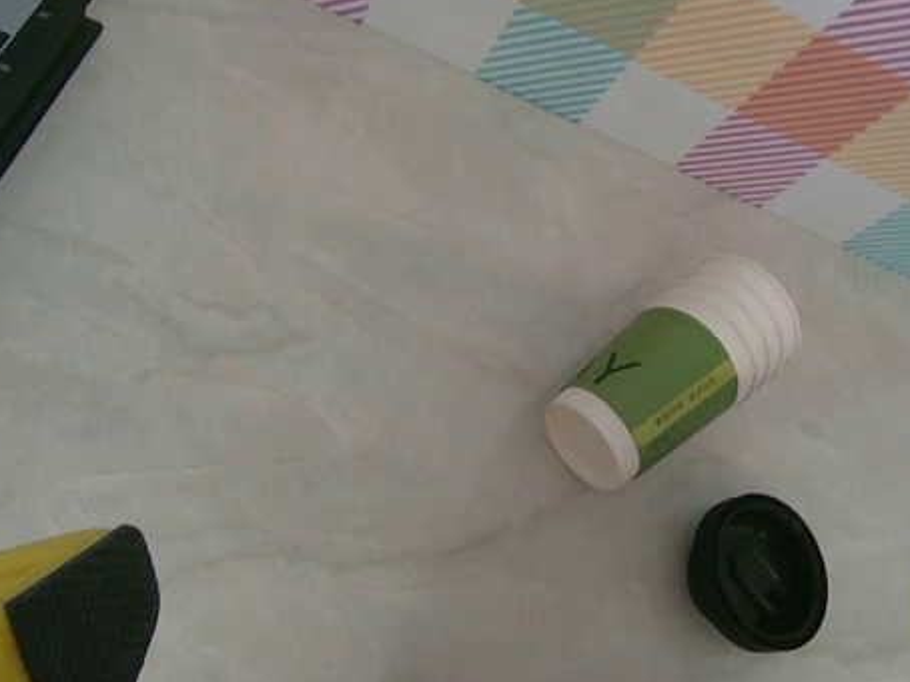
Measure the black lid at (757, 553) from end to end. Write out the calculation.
Real size: about 8.9 cm
Opposite edges: (757, 494), (757, 650)
Size in the image = 650 - 494 = 156 px
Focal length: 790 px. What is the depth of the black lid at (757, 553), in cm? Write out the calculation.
Depth = focal length * real size / size in the image = 790 * 8.9 / 156 = 45.1 cm
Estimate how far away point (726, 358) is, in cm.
46.2
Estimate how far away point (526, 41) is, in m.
0.545
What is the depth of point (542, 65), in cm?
56.1
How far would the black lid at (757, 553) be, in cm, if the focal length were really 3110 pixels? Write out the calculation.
Depth = focal length * real size / size in the image = 3110 * 8.9 / 156 = 177.4 cm
